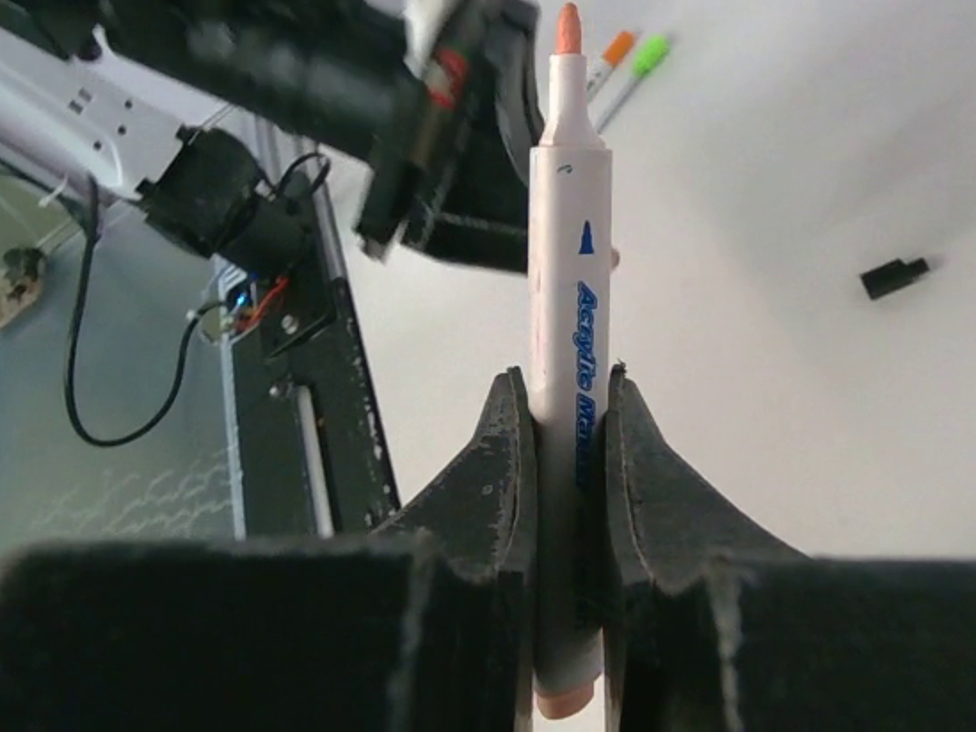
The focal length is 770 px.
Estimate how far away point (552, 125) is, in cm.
11.1
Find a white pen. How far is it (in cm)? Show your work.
Location: (569, 155)
Edges: (532, 361), (608, 361)
Size in pixels = 608 - 532 = 76 px
Real size ≈ 1.1 cm
Distance = focal length · real size / size in pixels = 770 · 1.1 / 76 = 11.1 cm
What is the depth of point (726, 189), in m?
0.49
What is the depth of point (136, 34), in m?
0.26
